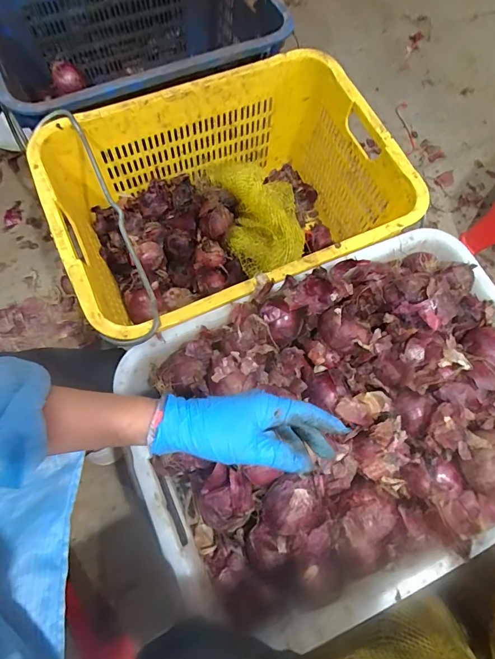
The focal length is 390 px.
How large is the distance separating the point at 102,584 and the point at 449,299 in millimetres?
765

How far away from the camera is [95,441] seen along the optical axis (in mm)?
332

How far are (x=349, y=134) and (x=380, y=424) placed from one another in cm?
57.4

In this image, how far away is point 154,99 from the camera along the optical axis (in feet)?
2.244

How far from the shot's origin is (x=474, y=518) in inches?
19.82

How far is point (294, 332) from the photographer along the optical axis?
1.837 feet

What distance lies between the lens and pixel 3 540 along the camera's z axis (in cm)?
40.0

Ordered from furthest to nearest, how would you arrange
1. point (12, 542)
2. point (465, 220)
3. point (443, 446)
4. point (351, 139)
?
point (465, 220) → point (351, 139) → point (443, 446) → point (12, 542)

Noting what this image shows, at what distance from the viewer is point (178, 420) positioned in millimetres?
336

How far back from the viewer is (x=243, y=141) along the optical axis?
0.869 m

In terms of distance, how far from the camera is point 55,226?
0.590 m

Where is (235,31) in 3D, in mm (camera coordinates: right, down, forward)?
(-32, -780, 1019)

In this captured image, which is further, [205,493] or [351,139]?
[351,139]

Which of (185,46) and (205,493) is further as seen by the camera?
(185,46)

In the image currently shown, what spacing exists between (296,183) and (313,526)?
31.24 inches

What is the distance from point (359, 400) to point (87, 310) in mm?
405

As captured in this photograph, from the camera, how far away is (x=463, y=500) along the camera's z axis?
510 millimetres

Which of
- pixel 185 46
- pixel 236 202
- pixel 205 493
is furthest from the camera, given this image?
pixel 185 46

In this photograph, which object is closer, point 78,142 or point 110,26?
point 78,142

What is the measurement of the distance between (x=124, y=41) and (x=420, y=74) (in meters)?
0.860

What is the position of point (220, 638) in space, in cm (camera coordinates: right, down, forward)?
(-2.5, 28.4, 35.8)

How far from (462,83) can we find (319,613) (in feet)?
4.661

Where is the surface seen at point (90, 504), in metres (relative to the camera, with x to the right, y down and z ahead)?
(-0.305, 0.342, 0.759)
